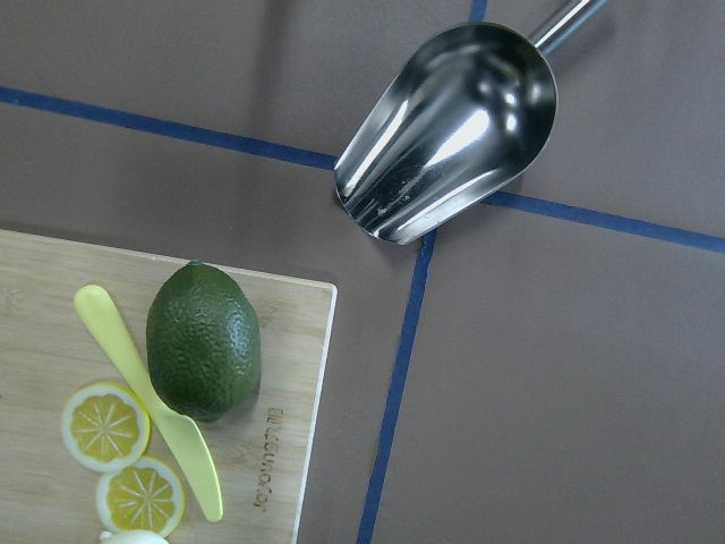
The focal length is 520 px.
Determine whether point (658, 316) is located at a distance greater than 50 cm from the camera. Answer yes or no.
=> no
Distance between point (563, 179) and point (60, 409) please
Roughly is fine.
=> 37 cm
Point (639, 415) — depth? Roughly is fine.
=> 37 cm
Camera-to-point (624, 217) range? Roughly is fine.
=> 36 cm
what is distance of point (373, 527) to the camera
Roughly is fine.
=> 37 cm
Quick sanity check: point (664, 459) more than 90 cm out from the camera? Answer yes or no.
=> no
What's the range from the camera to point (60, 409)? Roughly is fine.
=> 34 cm
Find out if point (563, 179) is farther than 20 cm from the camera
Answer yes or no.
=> yes
